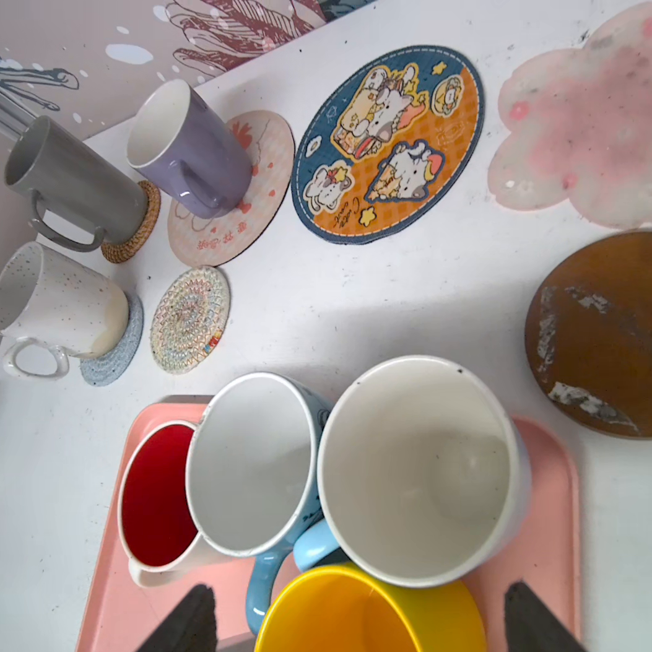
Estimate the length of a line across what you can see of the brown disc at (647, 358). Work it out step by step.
True span ≈ 10.9 cm
Opposite edges: (647, 230), (647, 438)
Span in the image = 438 − 230 = 208 px
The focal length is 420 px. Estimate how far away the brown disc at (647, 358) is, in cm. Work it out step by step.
Depth = focal length × true span / span in the image = 420 × 10.9 / 208 = 22.0 cm
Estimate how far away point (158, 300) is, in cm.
45.7
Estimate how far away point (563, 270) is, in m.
0.25
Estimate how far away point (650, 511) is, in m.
0.21
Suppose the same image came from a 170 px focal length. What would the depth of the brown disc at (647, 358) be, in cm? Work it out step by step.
Depth = focal length × true span / span in the image = 170 × 10.9 / 208 = 8.9 cm
